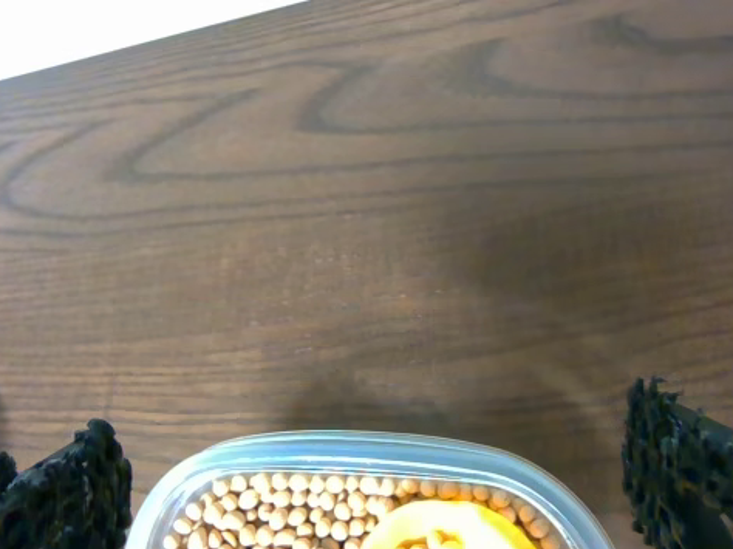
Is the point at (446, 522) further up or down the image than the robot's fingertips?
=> down
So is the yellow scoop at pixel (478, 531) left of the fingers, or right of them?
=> right
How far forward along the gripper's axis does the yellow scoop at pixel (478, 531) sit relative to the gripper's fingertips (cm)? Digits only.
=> 4.0
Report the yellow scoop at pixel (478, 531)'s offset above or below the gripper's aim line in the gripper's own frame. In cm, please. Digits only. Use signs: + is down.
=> 6.9
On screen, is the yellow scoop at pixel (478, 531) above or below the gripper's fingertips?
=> below
